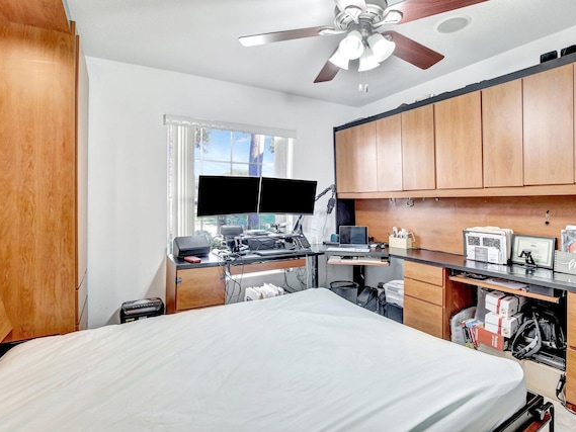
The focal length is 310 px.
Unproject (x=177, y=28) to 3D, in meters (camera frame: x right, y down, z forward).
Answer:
(-0.80, -1.36, 2.24)

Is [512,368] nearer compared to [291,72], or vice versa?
[512,368]

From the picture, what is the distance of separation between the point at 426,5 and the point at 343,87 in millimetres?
1866

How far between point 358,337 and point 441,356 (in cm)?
36

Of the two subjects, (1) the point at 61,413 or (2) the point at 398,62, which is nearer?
(1) the point at 61,413

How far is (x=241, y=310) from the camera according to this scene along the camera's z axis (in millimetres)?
1851

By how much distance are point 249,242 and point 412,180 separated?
5.66ft

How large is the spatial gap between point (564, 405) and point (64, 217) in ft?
10.8

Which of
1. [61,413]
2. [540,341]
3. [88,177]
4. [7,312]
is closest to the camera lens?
[61,413]

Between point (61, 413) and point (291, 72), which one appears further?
point (291, 72)

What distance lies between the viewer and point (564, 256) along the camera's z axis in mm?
2128

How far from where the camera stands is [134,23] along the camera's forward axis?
2186 mm

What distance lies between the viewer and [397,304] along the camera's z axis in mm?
3170

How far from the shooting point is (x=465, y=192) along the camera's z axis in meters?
2.65

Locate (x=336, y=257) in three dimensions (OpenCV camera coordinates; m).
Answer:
(0.53, 0.45, 3.36)

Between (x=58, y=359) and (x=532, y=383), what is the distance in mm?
2812

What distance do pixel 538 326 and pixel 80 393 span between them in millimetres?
2717

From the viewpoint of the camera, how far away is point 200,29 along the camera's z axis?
2.25 meters

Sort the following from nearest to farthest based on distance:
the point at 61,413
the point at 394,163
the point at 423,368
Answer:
the point at 61,413, the point at 423,368, the point at 394,163

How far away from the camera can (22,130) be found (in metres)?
1.82

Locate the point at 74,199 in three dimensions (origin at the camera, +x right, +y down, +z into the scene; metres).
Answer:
(-1.35, -0.10, 1.96)

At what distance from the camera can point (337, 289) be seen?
140 inches

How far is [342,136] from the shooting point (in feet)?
12.5
